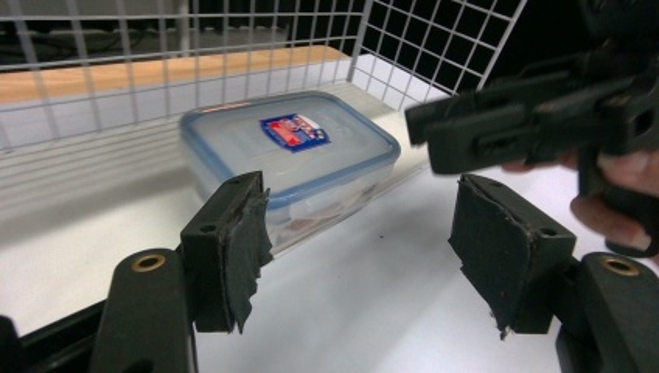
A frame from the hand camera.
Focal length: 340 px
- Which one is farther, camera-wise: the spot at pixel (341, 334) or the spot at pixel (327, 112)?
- the spot at pixel (327, 112)
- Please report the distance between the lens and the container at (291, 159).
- 7.4 inches
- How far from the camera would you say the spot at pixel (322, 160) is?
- 7.7 inches
